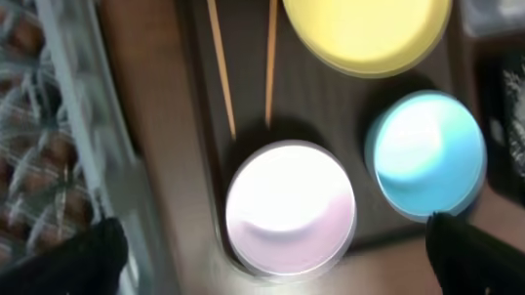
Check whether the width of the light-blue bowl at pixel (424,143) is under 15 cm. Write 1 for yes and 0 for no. 1
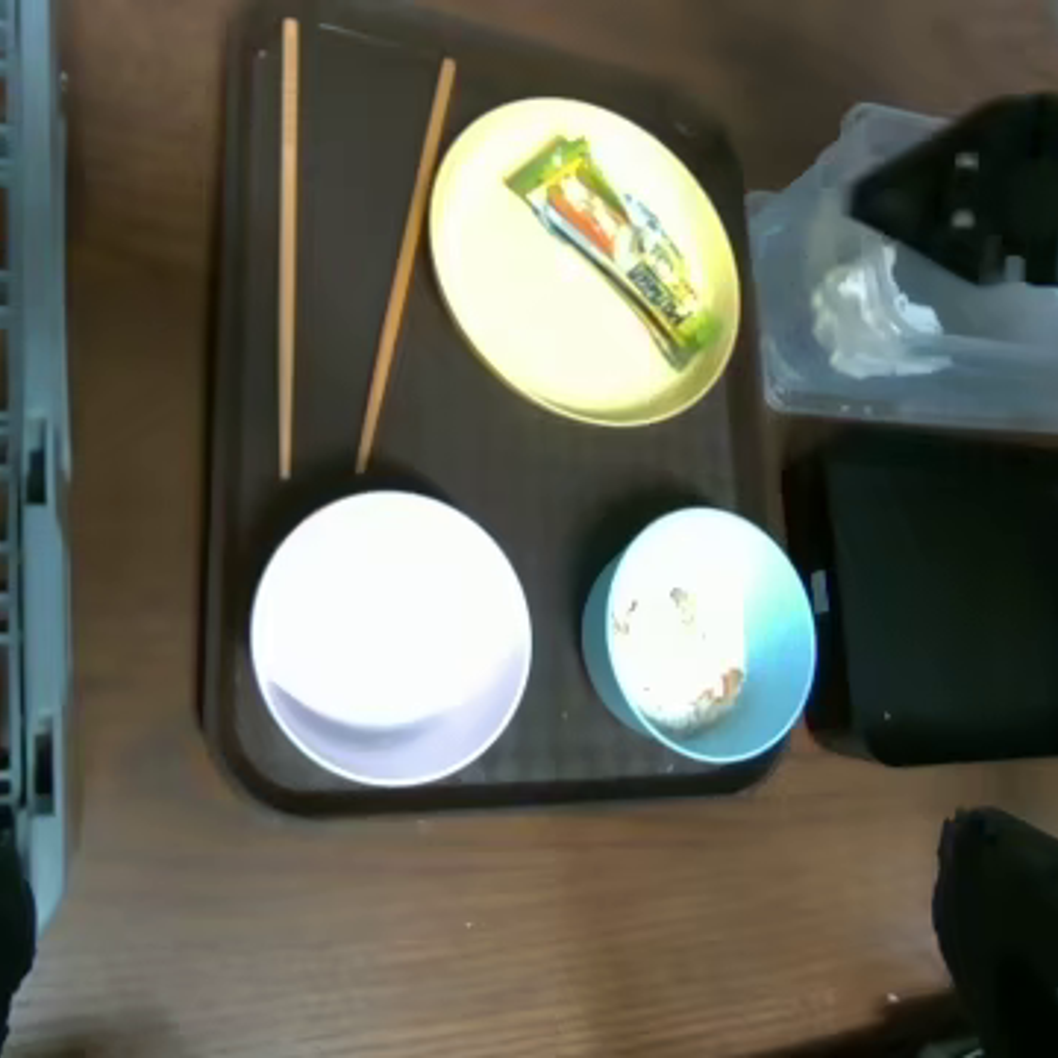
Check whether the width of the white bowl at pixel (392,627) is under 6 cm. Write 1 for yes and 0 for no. 0
